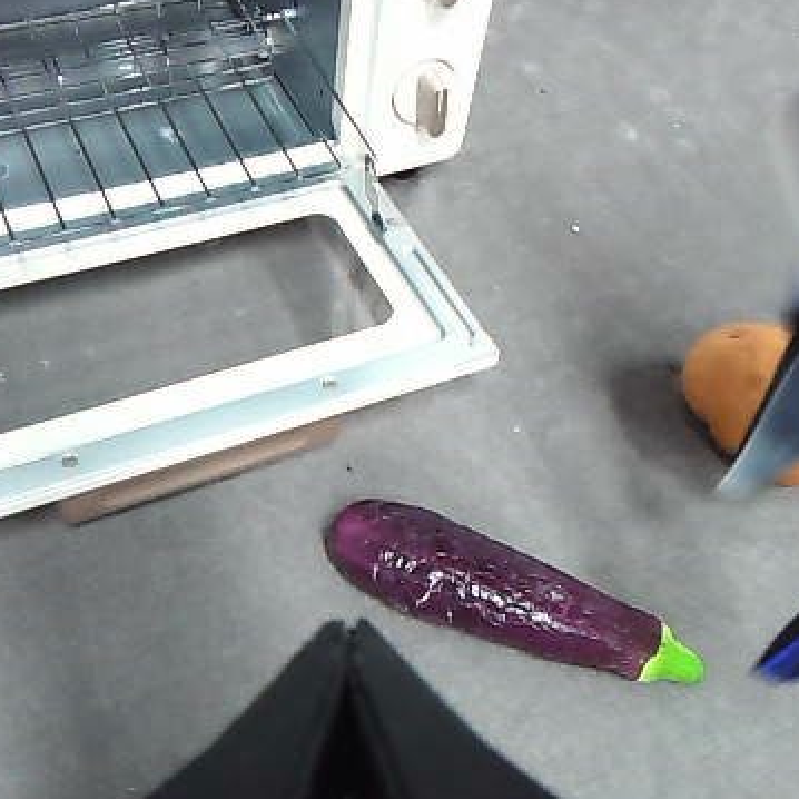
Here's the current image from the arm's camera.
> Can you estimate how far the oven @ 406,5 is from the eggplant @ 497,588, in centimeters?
28.3 centimeters
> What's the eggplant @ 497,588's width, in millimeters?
41 millimeters
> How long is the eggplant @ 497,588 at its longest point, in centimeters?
16.8 centimeters
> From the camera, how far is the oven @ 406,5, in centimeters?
49.1 centimeters
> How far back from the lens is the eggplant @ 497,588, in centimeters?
43.5 centimeters
